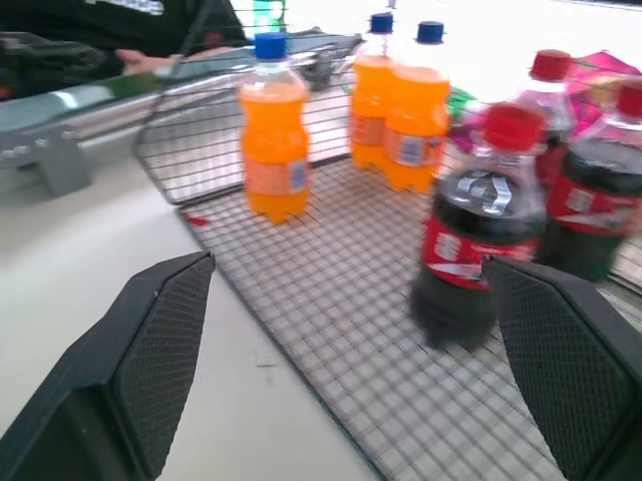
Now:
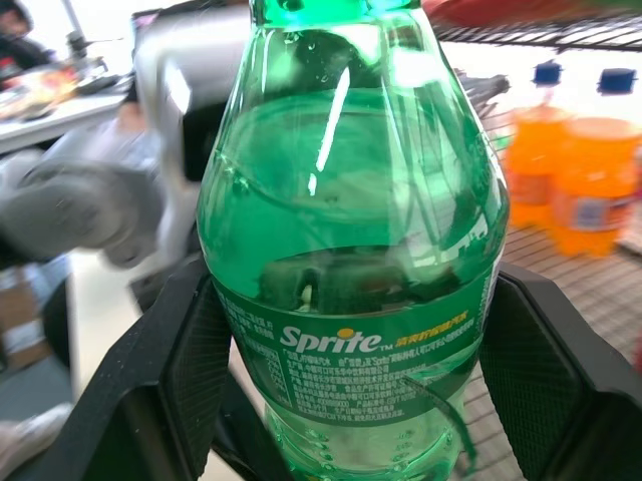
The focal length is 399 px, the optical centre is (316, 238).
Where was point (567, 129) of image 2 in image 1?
[395, 75]
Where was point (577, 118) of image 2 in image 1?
[402, 66]
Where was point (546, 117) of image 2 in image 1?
[381, 64]
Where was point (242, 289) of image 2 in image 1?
moved
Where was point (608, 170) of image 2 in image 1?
[424, 113]
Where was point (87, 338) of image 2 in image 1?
out of view
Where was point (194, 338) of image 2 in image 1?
on the gripper
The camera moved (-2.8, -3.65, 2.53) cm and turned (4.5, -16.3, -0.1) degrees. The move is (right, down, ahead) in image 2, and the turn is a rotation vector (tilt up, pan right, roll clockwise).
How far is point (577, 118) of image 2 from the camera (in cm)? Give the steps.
Same point in image 1: (402, 66)
Lens distortion: small
Corrected for the turn = (402, 66) rotated by (-4.5, 16.3, 0.1) degrees = (527, 86)
Disparity in x = 527 - 577 = -50 px
Pixels from centre = 527 - 316 = 211 px
Depth = (focal length * move right - pixels from centre * move ahead) / disparity = (399 * (-2.8) - 211 * 2.53) / (-50) = (-1117.2 - 533.83) / (-50) = -1651.03 / (-50) = 33.0 cm
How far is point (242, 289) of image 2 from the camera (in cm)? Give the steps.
Same point in image 1: it moved, so can't triangulate
Depth by eye: about 6.5 cm
